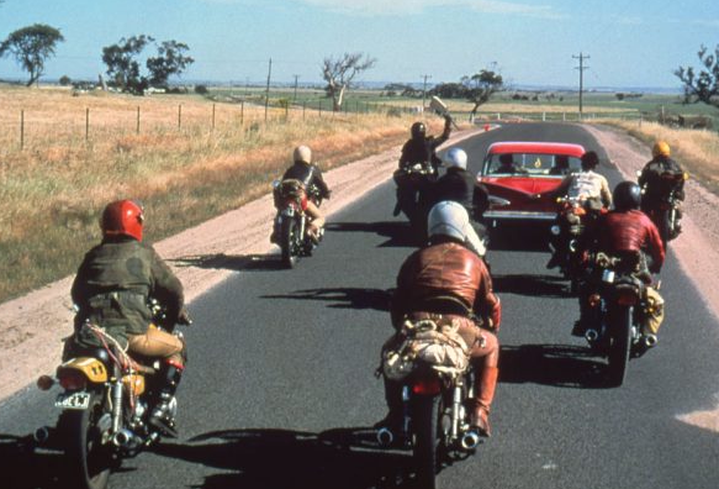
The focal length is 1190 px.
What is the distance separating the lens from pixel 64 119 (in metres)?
61.2

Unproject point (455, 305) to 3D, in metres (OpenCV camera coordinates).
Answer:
(0.54, 0.35, 6.74)

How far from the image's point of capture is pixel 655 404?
8.43 metres

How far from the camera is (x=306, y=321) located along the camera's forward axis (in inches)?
447

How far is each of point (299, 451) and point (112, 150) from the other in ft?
97.3

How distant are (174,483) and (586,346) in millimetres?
4911

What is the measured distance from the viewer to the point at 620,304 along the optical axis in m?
8.94

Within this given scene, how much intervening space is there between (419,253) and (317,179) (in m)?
8.79

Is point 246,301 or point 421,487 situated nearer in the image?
point 421,487

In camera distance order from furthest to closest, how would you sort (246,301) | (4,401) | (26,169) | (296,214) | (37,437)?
(26,169) → (296,214) → (246,301) → (4,401) → (37,437)

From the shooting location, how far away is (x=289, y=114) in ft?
236

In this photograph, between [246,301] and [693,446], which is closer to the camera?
[693,446]

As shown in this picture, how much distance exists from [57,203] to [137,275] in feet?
48.2

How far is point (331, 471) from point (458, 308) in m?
1.20

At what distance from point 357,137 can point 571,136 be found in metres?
16.2

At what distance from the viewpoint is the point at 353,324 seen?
1122cm

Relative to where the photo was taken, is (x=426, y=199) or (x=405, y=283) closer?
(x=405, y=283)

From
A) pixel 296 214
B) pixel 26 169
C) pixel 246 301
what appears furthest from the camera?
pixel 26 169

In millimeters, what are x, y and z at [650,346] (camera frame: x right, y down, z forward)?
(2276, 796, 9315)

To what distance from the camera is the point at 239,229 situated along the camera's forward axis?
62.5 ft

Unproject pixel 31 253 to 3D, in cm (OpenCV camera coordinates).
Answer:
(-421, 12, 1533)

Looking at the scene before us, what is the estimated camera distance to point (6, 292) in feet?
41.8

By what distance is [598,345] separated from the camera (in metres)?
9.44
